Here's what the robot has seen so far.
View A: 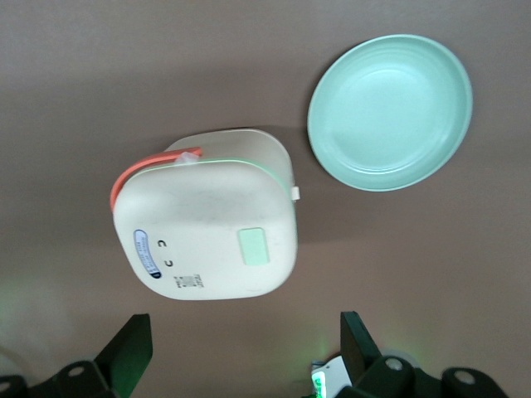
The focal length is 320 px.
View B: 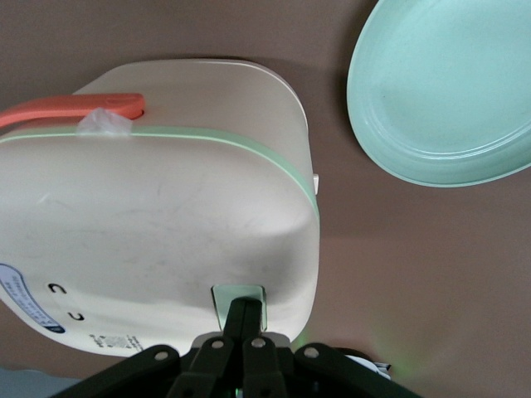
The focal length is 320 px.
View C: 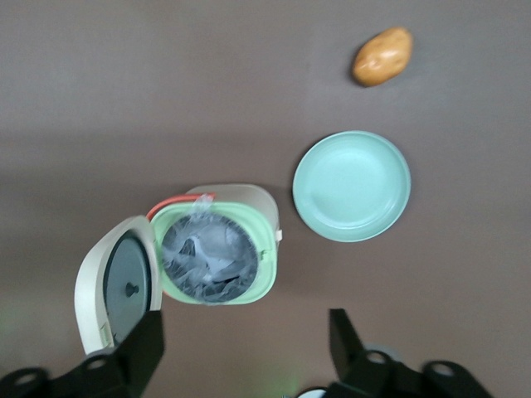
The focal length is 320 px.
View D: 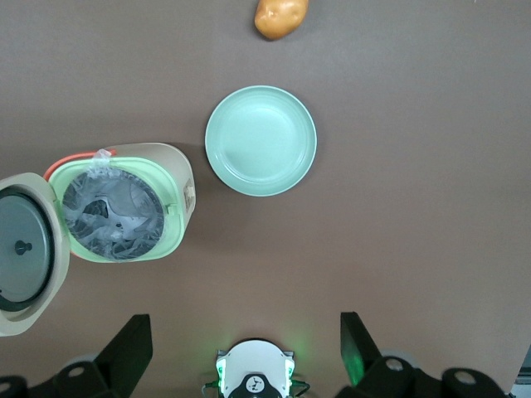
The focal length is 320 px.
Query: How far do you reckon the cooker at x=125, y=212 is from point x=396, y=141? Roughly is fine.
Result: Around 483 mm, point to point.
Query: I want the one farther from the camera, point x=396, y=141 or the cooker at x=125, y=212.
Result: Point x=396, y=141 is the more distant one.
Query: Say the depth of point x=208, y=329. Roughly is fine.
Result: Close to 743 mm.
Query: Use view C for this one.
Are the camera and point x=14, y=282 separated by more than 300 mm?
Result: yes
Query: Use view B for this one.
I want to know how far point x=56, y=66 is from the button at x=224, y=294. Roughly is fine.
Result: Around 259 mm.
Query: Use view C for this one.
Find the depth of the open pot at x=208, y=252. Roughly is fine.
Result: 439 mm or so.
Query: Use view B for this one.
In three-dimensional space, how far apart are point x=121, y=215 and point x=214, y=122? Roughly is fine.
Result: The distance is about 58 mm.
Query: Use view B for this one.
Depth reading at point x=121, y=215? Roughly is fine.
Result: It's about 131 mm away.
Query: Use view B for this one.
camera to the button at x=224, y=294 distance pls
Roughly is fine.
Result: The depth is 154 mm.
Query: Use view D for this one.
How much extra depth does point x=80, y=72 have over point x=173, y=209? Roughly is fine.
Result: Depth difference is 87 mm.
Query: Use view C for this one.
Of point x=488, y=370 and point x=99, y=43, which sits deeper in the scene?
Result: Farther: point x=488, y=370
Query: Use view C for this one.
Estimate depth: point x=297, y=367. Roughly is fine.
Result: Depth: 704 mm.
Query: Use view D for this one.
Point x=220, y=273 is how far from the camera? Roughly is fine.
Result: I'd estimate 689 mm.
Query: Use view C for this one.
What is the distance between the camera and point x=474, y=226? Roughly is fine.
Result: Estimated at 575 mm.
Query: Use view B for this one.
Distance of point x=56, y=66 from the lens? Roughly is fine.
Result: It's about 274 mm away.
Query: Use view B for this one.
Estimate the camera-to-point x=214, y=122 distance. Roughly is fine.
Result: Approximately 149 mm.
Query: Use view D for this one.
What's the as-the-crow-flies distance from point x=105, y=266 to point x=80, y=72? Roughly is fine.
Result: Best guess: 385 mm.
